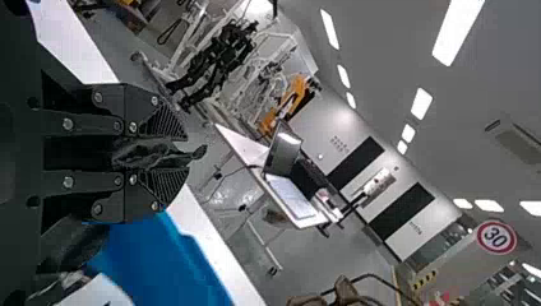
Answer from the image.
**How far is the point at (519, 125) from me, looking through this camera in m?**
3.2

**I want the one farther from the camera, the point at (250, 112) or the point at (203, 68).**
point at (250, 112)

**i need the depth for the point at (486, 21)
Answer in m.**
2.5

